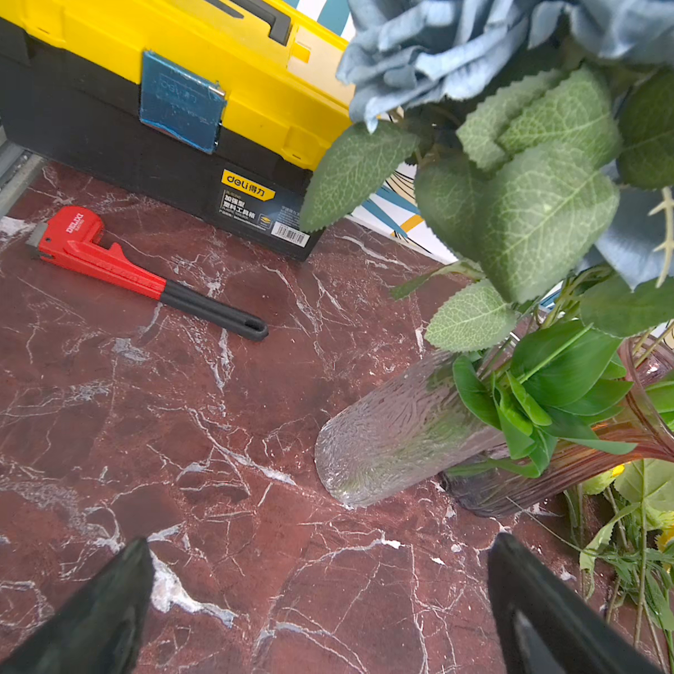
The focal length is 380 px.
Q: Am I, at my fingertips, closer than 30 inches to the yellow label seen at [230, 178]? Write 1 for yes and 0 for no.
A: 1
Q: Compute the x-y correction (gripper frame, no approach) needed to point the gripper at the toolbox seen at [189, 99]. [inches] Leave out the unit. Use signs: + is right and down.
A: (-4, -4)
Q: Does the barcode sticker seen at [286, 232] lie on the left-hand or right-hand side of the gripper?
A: left
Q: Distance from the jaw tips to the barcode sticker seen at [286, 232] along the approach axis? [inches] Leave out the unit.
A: 15
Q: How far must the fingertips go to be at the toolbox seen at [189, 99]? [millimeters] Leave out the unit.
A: 340
